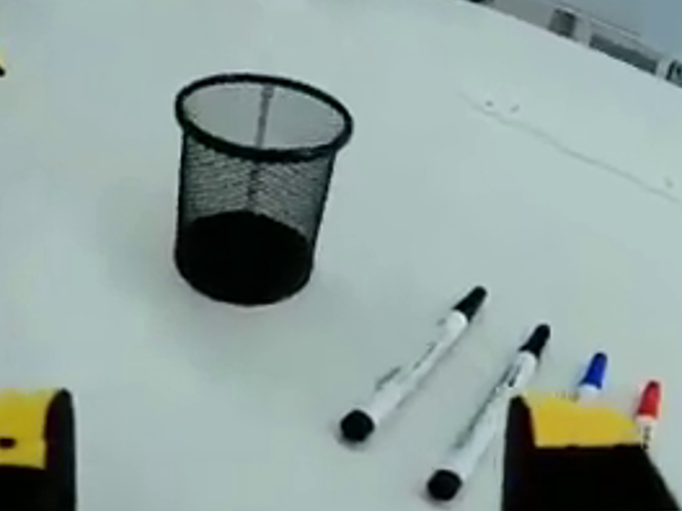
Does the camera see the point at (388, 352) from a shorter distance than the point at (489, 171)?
Yes.
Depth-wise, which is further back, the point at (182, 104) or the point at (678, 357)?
point at (678, 357)
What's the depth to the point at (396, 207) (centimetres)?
38.5
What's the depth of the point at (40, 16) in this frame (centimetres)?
56.3
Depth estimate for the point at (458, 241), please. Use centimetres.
36.6
